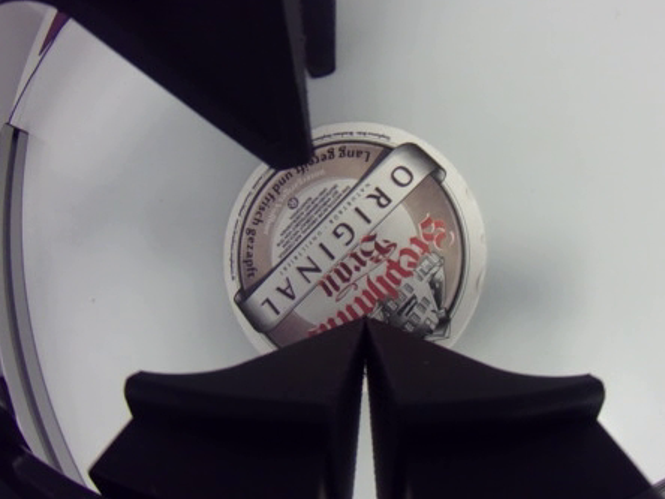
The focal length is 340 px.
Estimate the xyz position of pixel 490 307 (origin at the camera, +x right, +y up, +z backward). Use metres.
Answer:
(0.053, -0.020, -0.105)

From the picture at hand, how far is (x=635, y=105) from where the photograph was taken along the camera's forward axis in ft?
0.30

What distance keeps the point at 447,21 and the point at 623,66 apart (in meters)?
0.09

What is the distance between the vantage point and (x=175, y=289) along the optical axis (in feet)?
0.48

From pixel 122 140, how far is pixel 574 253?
24.2cm

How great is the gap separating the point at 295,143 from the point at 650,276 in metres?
0.13

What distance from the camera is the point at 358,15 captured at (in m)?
0.14

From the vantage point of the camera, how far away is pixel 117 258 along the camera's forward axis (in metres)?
0.16

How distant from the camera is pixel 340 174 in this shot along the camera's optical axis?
0.12m

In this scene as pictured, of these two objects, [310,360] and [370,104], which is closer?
[310,360]

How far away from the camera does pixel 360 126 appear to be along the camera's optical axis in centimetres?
12.6

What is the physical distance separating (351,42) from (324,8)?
0.03m

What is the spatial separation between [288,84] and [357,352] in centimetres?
7.6

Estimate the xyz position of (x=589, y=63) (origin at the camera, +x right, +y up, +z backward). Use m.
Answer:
(0.110, 0.081, -0.101)

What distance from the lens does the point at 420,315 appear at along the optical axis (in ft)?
0.36

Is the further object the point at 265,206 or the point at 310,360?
the point at 265,206

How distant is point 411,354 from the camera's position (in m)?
0.08

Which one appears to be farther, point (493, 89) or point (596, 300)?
point (493, 89)

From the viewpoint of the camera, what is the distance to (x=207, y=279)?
14.1 centimetres

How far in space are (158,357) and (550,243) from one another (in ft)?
0.58

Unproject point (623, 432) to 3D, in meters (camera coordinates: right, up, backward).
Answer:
(0.109, -0.074, -0.080)
